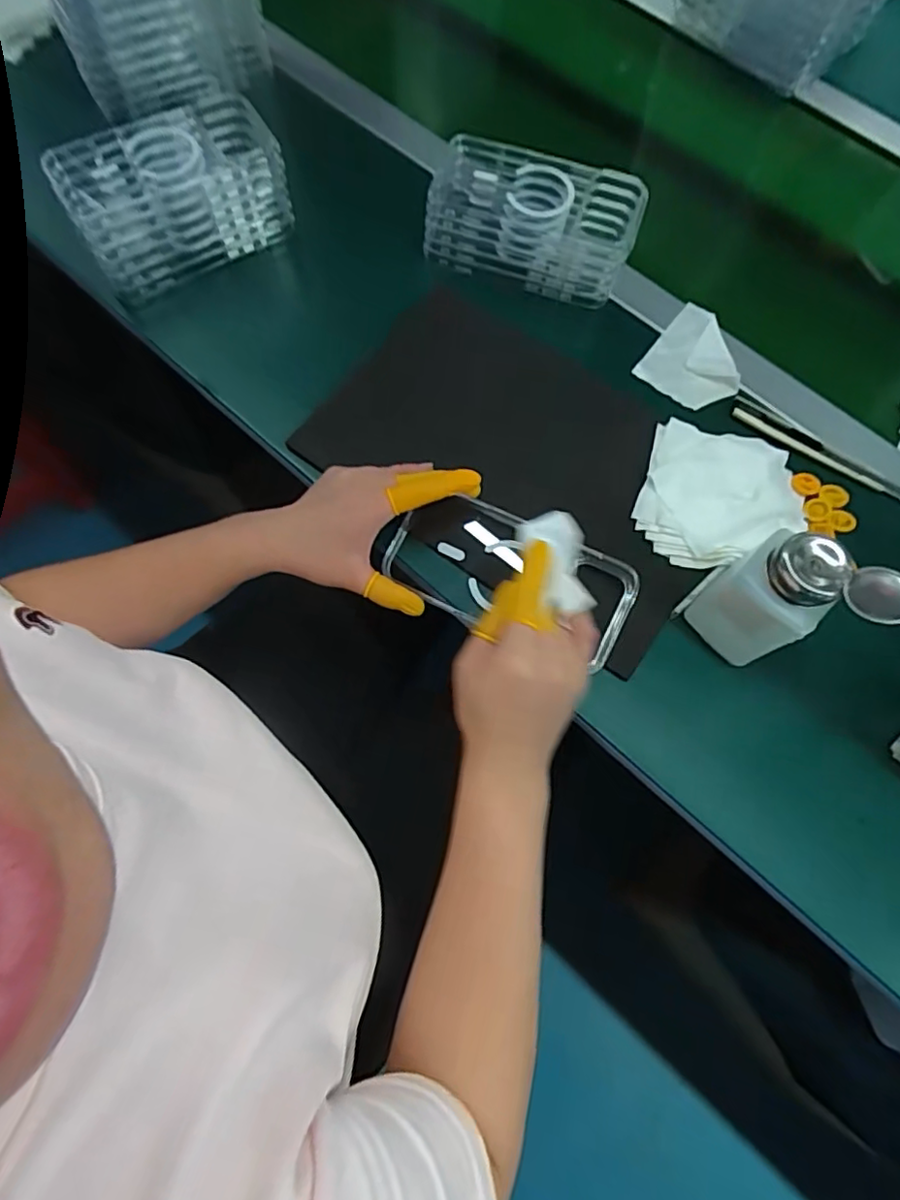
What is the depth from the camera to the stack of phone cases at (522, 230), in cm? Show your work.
Edge pixels: (427, 190), (632, 249)
Actual span parallel to the image plane ≈ 17.7 cm
Span in the image = sqrt((632 - 427)^2 + (249 - 190)^2) = 213 px
Focal length ≈ 600 px
Distance from the camera = focal length * actual span / span in the image = 600 * 17.7 / 213 = 49.9 cm
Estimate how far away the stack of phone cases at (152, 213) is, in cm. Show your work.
Edge pixels: (80, 235), (278, 144)
Actual span parallel to the image plane ≈ 17.5 cm
Span in the image = sqrt((278 - 80)^2 + (235 - 144)^2) = 218 px
Distance from the camera = focal length * actual span / span in the image = 600 * 17.5 / 218 = 48.2 cm
